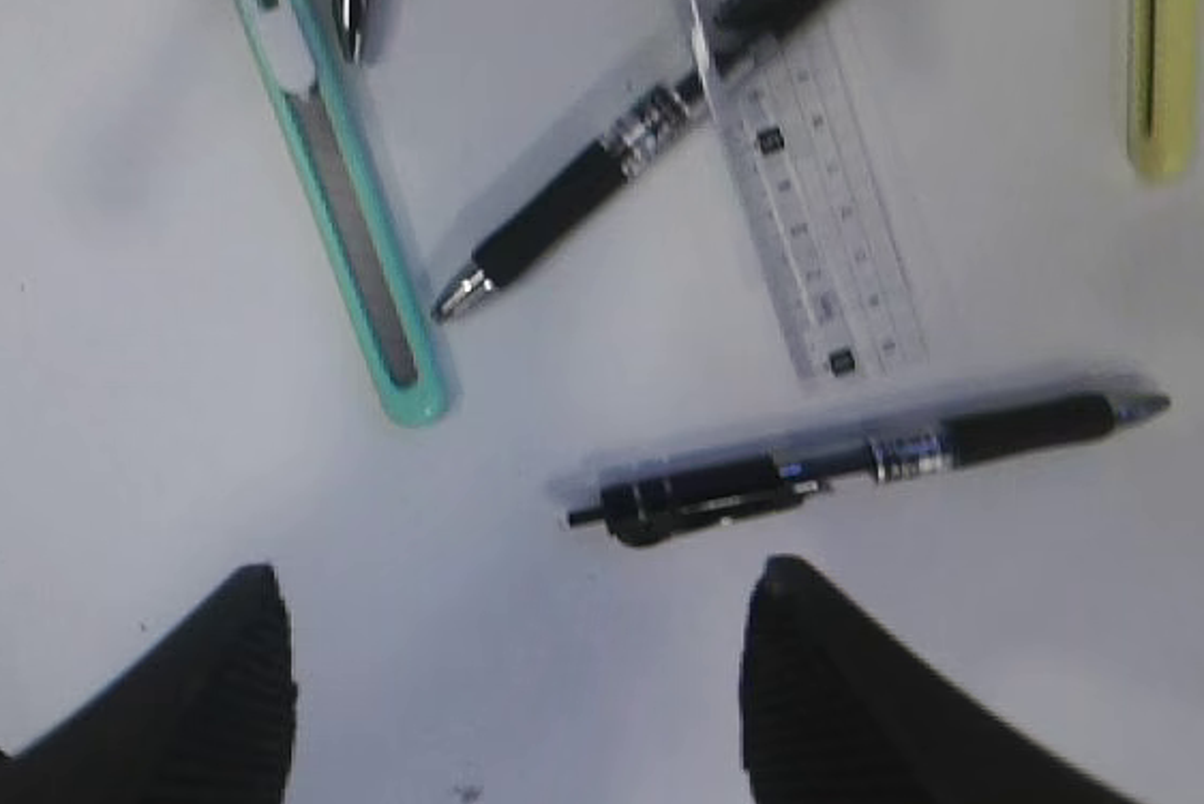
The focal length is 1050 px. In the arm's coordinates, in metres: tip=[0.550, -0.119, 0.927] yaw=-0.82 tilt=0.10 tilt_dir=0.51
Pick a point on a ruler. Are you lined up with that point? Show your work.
Ruler: at (802, 142)
Going straight down, the gripper lands at: (489, 301)
Gap right in the image ≈ 0.070 m
Gap up in the image ≈ 0.035 m
Image right, in the arm's axes = (cos(yaw), sin(yaw)) = (cos(-0.82), sin(-0.82)) = (0.682, -0.731)
Image up, in the arm's axes = (-sin(yaw), cos(yaw)) = (0.731, 0.682)
Move = gap right × image right + gap up × image up = 0.070 × (0.682, -0.731) + 0.035 × (0.731, 0.682) = (0.073, -0.027) m
Goal = tip + move = (0.550, -0.119) + (0.073, -0.027) = (0.623, -0.146) m
Length of the move = √(0.073² + (-0.027)²) = 0.078 m
Lined up (within 0.02 m)? 0.078 ≥ 0.02, so no
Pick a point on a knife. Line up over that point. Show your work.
Knife: at (330, 179)
Going straight down, the gripper lands at: (489, 301)
Gap right in the image ≈ -0.036 m
Gap up in the image ≈ 0.028 m
Image right, in the arm's axes = (cos(yaw), sin(yaw)) = (cos(-0.82), sin(-0.82)) = (0.682, -0.731)
Image up, in the arm's axes = (-sin(yaw), cos(yaw)) = (0.731, 0.682)
Move = gap right × image right + gap up × image up = -0.036 × (0.682, -0.731) + 0.028 × (0.731, 0.682) = (-0.004, 0.045) m
Goal = tip + move = (0.550, -0.119) + (-0.004, 0.045) = (0.546, -0.074) m
Length of the move = √((-0.004)² + 0.045²) = 0.045 m
Lined up before the move (within 0.02 m)? 0.045 ≥ 0.02, so no
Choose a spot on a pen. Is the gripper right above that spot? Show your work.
Pen: at (862, 459)
Going straight down, the gripper lands at: (489, 301)
Gap right in the image ≈ 0.088 m
Gap up in the image ≈ -0.039 m
Image right, in the arm's axes = (cos(yaw), sin(yaw)) = (cos(-0.82), sin(-0.82)) = (0.682, -0.731)
Image up, in the arm's axes = (-sin(yaw), cos(yaw)) = (0.731, 0.682)
Move = gap right × image right + gap up × image up = 0.088 × (0.682, -0.731) + (-0.039) × (0.731, 0.682) = (0.032, -0.091) m
Goal = tip + move = (0.550, -0.119) + (0.032, -0.091) = (0.582, -0.210) m
Length of the move = √(0.032² + (-0.091)²) = 0.096 m
Lined up (within 0.02 m)? 0.096 ≥ 0.02, so no
